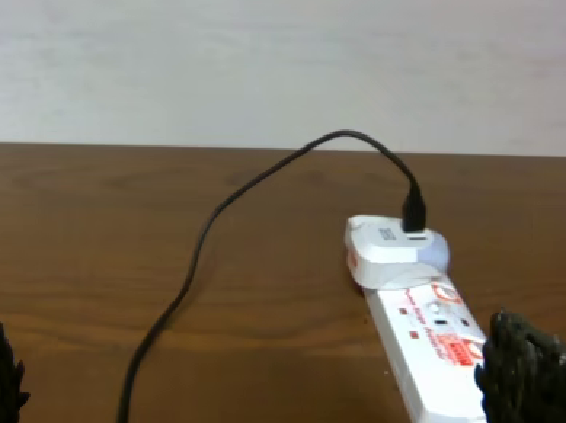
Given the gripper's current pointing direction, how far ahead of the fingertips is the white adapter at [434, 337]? 0.168m
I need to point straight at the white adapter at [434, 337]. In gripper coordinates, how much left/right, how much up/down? right: 0.124m, down: 0.136m
